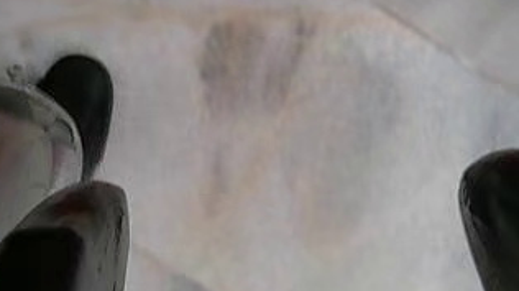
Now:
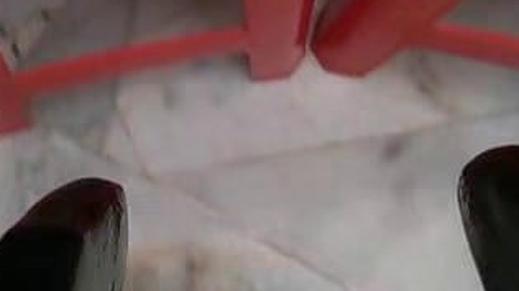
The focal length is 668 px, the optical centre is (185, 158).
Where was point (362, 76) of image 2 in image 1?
out of view
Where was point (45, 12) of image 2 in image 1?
out of view
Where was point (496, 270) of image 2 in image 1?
on the gripper
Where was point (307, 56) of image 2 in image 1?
out of view
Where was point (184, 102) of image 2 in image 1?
out of view
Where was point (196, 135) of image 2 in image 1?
out of view
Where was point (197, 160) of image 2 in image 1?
out of view
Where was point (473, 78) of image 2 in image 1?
out of view
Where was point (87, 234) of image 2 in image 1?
on the gripper
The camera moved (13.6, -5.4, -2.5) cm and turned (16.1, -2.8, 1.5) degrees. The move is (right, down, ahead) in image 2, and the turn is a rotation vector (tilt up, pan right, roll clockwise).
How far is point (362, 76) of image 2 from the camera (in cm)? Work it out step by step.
Same point in image 1: out of view, so can't triangulate
Estimated depth ~ 68.8 cm
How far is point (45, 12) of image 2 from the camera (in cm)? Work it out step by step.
Same point in image 1: out of view, so can't triangulate
Estimated depth ~ 69.6 cm
